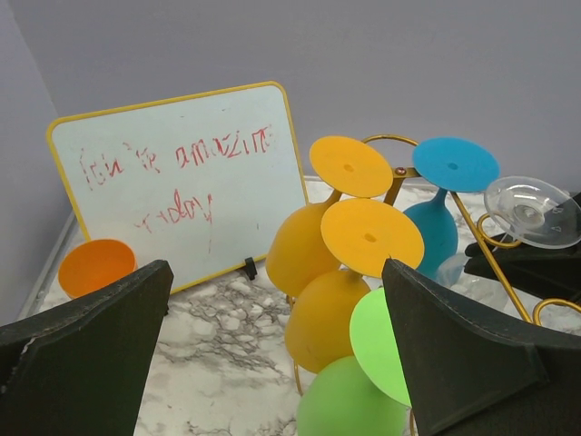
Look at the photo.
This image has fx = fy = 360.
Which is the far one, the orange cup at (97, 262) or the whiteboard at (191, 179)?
the whiteboard
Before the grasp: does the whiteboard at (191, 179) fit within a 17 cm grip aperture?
no
